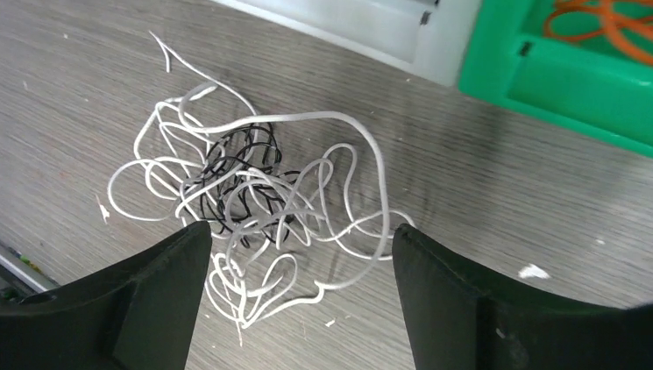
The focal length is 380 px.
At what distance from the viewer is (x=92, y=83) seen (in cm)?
25.2

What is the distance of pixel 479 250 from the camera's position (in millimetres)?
171

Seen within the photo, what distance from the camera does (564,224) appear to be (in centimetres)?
15.5

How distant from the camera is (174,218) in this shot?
0.248m

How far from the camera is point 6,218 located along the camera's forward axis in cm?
34.5

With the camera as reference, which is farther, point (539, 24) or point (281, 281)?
point (281, 281)

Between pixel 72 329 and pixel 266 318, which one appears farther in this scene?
pixel 266 318

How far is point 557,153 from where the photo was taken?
0.493 feet

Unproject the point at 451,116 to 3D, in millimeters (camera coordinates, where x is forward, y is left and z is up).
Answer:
(163, -53, 29)

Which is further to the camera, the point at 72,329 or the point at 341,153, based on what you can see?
the point at 341,153

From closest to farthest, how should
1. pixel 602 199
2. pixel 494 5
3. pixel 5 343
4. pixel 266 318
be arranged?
1. pixel 5 343
2. pixel 494 5
3. pixel 602 199
4. pixel 266 318

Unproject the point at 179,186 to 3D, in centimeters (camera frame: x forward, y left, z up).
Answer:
(23.9, 9.5, -0.1)

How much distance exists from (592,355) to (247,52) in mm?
188

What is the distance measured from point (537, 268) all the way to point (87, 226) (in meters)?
0.308

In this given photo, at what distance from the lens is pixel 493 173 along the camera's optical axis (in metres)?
0.161

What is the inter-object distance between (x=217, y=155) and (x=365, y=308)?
0.386 ft

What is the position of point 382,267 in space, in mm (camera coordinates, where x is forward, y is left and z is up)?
(192, -28, -42)

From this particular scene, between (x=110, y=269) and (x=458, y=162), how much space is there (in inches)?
5.40

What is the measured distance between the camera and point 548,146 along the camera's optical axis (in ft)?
0.496

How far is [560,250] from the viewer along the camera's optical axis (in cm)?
15.8

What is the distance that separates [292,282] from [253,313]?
0.137 feet

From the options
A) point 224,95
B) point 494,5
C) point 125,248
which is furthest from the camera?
point 125,248

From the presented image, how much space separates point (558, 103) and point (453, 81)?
32 millimetres
